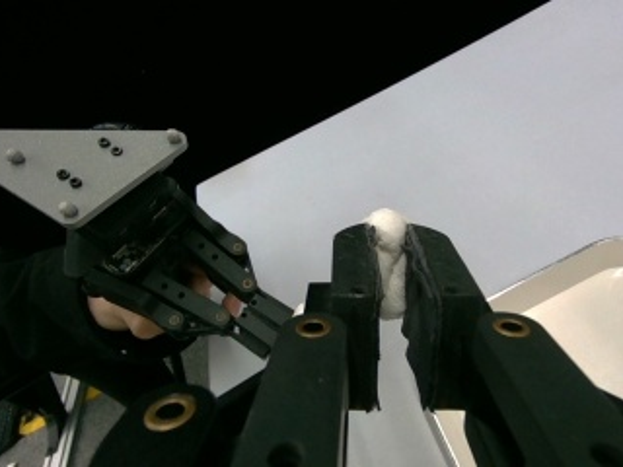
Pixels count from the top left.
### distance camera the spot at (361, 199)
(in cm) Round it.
37 centimeters

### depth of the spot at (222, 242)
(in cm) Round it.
23 centimeters

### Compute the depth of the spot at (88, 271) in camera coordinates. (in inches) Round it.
9 inches

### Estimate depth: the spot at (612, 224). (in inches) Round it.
10 inches

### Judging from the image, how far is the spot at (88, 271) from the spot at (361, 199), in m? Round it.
0.22 meters

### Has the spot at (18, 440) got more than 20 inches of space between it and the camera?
yes

